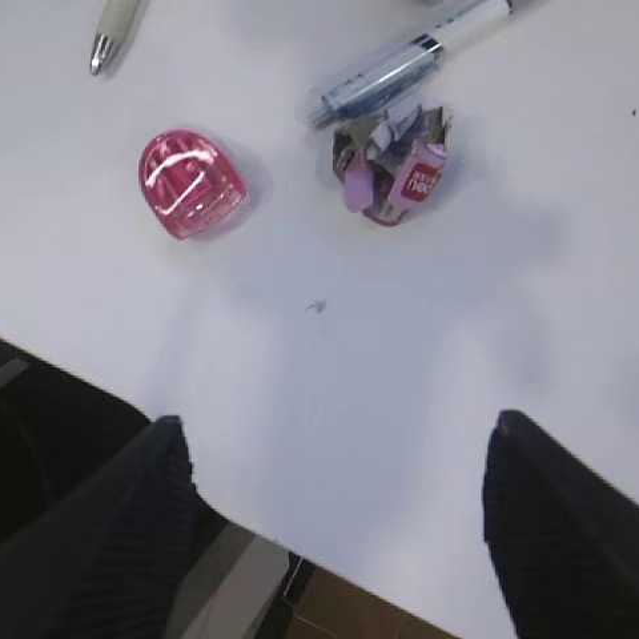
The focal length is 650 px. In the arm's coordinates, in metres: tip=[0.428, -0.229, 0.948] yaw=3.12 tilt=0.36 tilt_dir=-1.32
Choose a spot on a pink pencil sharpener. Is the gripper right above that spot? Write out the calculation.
Pink pencil sharpener: pixel (191, 180)
Going straight down, the gripper lands at: (363, 324)
Error right in the image ≈ -0.069 m
Error up in the image ≈ 0.061 m
Image right, in the arm's axes = (cos(yaw), sin(yaw)) = (cos(3.12), sin(3.12)) = (-1.000, 0.022)
Image up, in the arm's axes = (-sin(yaw), cos(yaw)) = (-0.022, -1.000)
Move = error right · image right + error up · image up = -0.069 · (-1.000, 0.022) + 0.061 · (-0.022, -1.000) = (0.068, -0.063) m
Goal = tip + move = (0.428, -0.229) + (0.068, -0.063) = (0.496, -0.292) m
Length of the move = √(0.068² + (-0.063)²) = 0.093 m
Lined up (within 0.02 m)? 0.093 ≥ 0.02, so no
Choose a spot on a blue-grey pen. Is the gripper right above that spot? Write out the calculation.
Blue-grey pen: pixel (400, 72)
Going straight down, the gripper lands at: (363, 324)
Error right in the image ≈ 0.015 m
Error up in the image ≈ 0.104 m
Image right, in the arm's axes = (cos(yaw), sin(yaw)) = (cos(3.12), sin(3.12)) = (-1.000, 0.022)
Image up, in the arm's axes = (-sin(yaw), cos(yaw)) = (-0.022, -1.000)
Move = error right · image right + error up · image up = 0.015 · (-1.000, 0.022) + 0.104 · (-0.022, -1.000) = (-0.017, -0.104) m
Goal = tip + move = (0.428, -0.229) + (-0.017, -0.104) = (0.411, -0.333) m
Length of the move = √((-0.017)² + (-0.104)²) = 0.105 m
Lined up (within 0.02 m)? 0.105 ≥ 0.02, so no
